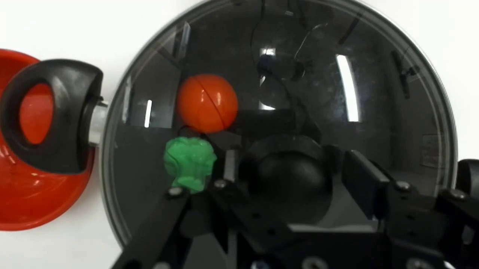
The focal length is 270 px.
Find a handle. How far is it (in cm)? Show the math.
Position in the image: (72, 77)
Endpoints: (35, 166), (60, 59)
Size in the image = √((60 − 35)² + (166 − 59)²) = 110 px
Real size ≈ 7.8 cm
Distance = focal length × real size / size in the image = 270 × 7.8 / 110 = 19.1 cm
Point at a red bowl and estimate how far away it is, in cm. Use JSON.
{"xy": [39, 193], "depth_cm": 27.8}
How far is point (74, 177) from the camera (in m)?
0.258
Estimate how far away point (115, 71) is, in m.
0.284
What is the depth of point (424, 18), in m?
0.285
